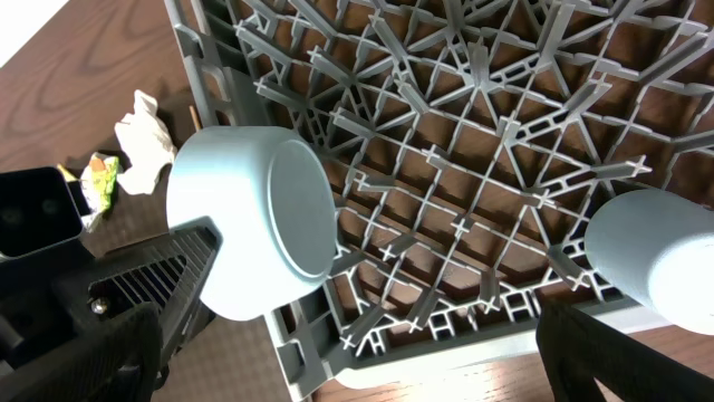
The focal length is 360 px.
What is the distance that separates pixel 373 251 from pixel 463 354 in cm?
11.9

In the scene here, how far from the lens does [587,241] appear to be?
271 millimetres

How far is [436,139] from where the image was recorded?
1.076 ft

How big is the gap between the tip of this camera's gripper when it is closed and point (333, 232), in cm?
12.8

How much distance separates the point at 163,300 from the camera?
176 millimetres

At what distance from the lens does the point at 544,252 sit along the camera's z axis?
0.948 feet

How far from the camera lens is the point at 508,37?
29.1 cm

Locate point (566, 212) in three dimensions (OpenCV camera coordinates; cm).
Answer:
(16.7, 1.1, 28.2)

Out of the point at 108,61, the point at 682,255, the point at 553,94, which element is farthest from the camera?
the point at 108,61

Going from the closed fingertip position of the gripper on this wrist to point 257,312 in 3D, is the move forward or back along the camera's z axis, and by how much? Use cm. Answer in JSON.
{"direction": "forward", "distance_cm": 10.1}

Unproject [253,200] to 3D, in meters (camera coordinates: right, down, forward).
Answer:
(-0.048, 0.001, 0.176)

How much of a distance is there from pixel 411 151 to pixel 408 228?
0.235 feet

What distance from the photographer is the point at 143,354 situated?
9.0 cm

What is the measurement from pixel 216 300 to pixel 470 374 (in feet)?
0.808

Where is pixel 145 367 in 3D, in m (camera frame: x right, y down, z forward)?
(-0.052, 0.043, 0.090)

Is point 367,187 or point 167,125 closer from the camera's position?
point 367,187

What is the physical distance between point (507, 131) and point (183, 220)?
242 mm

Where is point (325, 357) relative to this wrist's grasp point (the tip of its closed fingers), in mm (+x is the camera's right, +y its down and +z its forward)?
(-25, 106, 225)

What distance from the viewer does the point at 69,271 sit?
179 millimetres

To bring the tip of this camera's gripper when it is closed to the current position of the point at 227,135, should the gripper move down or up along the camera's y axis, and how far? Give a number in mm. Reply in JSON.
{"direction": "up", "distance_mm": 71}

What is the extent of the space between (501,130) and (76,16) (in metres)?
0.588

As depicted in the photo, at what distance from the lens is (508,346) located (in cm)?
28.9

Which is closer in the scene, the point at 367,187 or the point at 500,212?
the point at 367,187

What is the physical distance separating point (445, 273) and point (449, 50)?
0.642 ft

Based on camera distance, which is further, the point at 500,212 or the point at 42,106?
the point at 42,106

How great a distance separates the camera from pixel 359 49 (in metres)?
0.335

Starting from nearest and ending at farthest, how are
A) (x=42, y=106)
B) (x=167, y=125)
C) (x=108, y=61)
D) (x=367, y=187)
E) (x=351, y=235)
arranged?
(x=367, y=187) < (x=351, y=235) < (x=167, y=125) < (x=108, y=61) < (x=42, y=106)
